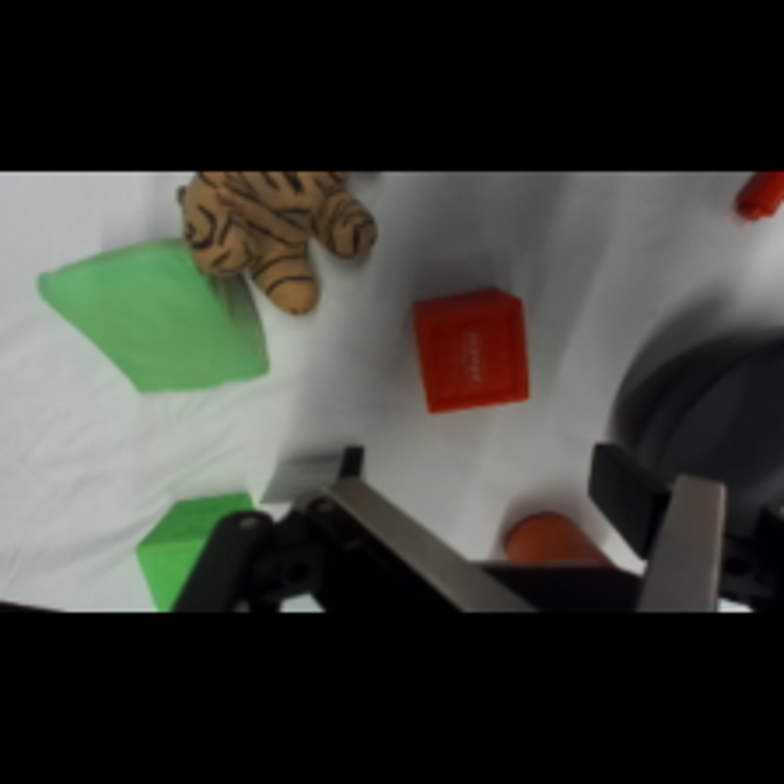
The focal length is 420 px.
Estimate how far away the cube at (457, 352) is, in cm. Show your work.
True span ≈ 5.4 cm
Endpoints: (421, 358), (522, 342)
Span in pixels = √((522 − 421)² + (358 − 342)²) = 102 px
Depth = focal length × true span / span in pixels = 420 × 5.4 / 102 = 22.2 cm
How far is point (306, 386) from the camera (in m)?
0.286
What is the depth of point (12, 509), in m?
0.317
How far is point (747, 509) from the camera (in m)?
0.299
